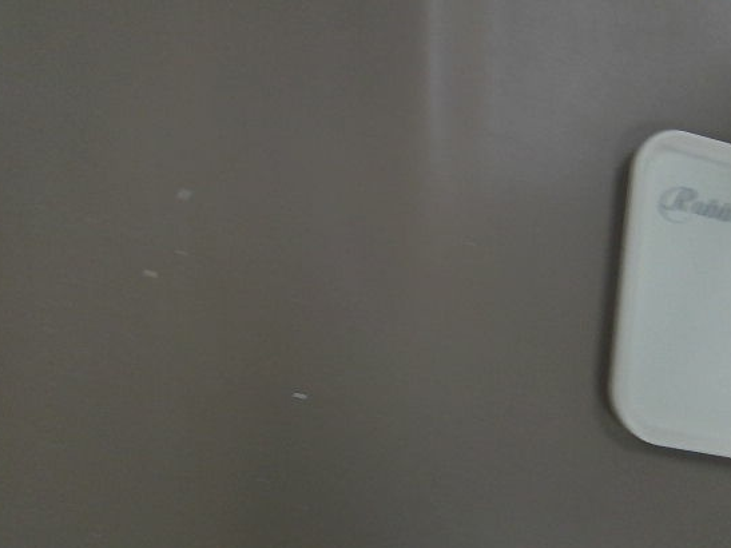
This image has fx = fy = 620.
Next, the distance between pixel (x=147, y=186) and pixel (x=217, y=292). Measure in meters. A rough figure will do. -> 0.08 meters
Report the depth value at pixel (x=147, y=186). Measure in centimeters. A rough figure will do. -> 38 centimeters
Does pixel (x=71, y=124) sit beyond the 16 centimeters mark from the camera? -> yes
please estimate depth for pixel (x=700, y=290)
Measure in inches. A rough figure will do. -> 18 inches
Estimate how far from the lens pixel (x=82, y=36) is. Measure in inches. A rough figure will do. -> 15 inches
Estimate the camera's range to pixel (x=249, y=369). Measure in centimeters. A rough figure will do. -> 38 centimeters
